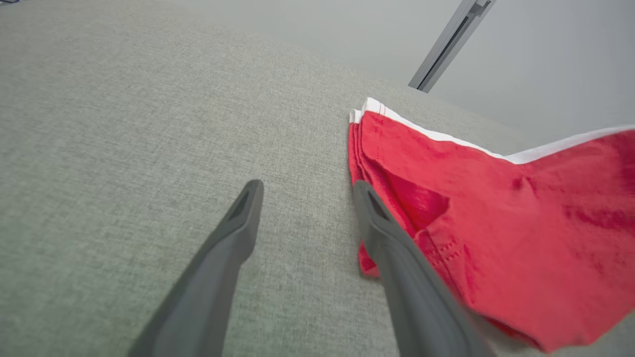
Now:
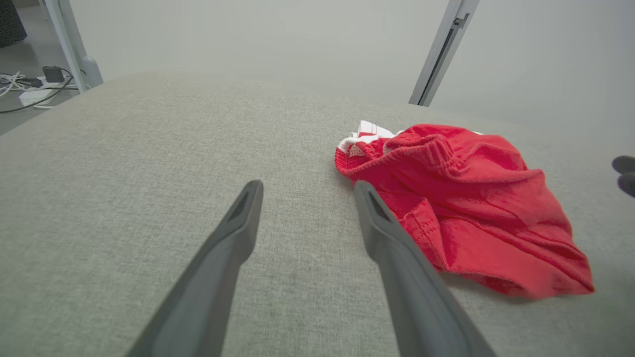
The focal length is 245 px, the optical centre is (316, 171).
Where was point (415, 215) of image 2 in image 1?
[431, 234]
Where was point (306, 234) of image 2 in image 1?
[282, 236]
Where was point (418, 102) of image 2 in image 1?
[418, 86]
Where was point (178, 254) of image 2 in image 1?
[92, 248]
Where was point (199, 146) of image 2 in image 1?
[153, 93]
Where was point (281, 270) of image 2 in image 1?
[241, 286]
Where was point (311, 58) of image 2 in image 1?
[311, 15]
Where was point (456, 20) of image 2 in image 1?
[474, 7]
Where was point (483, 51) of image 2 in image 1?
[494, 47]
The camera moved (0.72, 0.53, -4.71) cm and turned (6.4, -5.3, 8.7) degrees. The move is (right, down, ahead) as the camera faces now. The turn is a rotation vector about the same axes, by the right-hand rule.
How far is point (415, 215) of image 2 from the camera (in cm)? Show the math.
Match in image 1: (431, 234)
Lens distortion: small
Corrected for the turn = (431, 234) rotated by (-6.4, 5.3, -8.7) degrees = (476, 246)
Shift in x = 476 - 415 = 61 px
Pixels from centre = 476 - 316 = 160 px
Depth = (focal length * move right - pixels from centre * move ahead) / shift = (245 * 0.72 - 160 * (-4.71)) / 61 = (176.4 - (-753.6)) / 61 = 930 / 61 = 15.2 cm
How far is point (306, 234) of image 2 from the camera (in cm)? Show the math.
Match in image 1: (282, 236)
Lens distortion: small
Corrected for the turn = (282, 236) rotated by (-6.4, 5.3, -8.7) degrees = (317, 269)
Shift in y = 269 - 234 = 35 px
Pixels from centre = 269 - 171 = 98 px
Depth = (focal length * move down - pixels from centre * move ahead) / shift = (245 * 0.53 - 98 * (-4.71)) / 35 = (129.85 - (-461.58)) / 35 = 591.43 / 35 = 16.9 cm
